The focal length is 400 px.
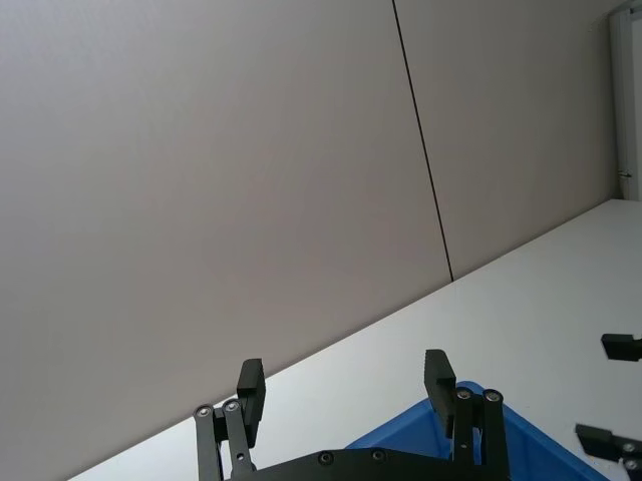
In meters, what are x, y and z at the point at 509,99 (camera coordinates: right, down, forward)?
(0.319, -0.231, 0.672)

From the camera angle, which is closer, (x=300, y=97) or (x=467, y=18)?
(x=300, y=97)

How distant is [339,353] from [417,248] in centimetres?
21.5

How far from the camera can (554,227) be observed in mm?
770

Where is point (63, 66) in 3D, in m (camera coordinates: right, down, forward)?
(-0.283, -0.184, 0.427)

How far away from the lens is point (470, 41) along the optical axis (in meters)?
0.622

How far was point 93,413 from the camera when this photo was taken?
19.68 inches

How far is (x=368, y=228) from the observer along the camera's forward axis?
613 mm

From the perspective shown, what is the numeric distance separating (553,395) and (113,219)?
53.1 centimetres

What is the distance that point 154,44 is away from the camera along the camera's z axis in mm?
458

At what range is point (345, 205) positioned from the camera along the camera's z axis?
590 millimetres

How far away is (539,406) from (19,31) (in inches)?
26.15

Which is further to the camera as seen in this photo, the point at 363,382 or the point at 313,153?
the point at 313,153

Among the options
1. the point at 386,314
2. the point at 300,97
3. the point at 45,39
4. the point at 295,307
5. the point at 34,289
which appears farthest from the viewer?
the point at 386,314

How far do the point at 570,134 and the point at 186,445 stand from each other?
2.699 ft

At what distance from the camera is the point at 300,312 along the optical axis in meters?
0.591

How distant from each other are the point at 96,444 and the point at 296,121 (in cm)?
49.9

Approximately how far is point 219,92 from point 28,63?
198mm

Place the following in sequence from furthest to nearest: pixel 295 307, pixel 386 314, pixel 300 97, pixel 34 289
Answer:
pixel 386 314, pixel 295 307, pixel 300 97, pixel 34 289

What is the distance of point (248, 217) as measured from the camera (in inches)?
21.11

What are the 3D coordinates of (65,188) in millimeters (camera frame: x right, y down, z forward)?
(-293, -52, 447)

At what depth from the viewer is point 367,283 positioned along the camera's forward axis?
629mm
